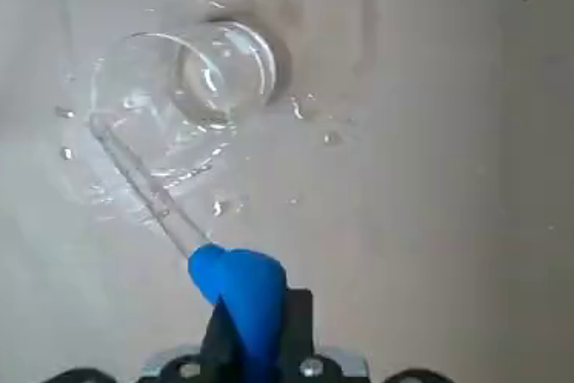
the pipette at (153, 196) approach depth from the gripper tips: 36 cm.
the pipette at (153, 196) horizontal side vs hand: Left.
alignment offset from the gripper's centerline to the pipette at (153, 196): Left: 12 cm / down: 6 cm.
